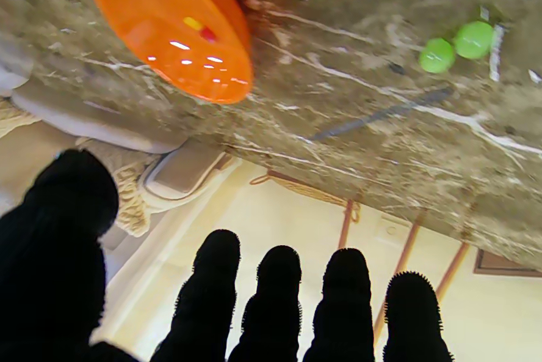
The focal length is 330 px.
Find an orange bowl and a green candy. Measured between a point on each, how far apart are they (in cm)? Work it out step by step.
Orange bowl: pixel (180, 28), depth ~ 29.4 cm
Green candy: pixel (436, 60), depth ~ 21.5 cm
Difference in the image plane ~ 19.0 cm
Depth difference = 29.4 - 21.5 = 7.9 cm
Distance = sqrt(difference in the image plane**2 + depth difference**2) = sqrt(19.0**2 + 7.9**2) = 20.6 cm
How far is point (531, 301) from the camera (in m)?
0.397
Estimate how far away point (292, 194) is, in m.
0.529
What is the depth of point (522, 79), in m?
0.205
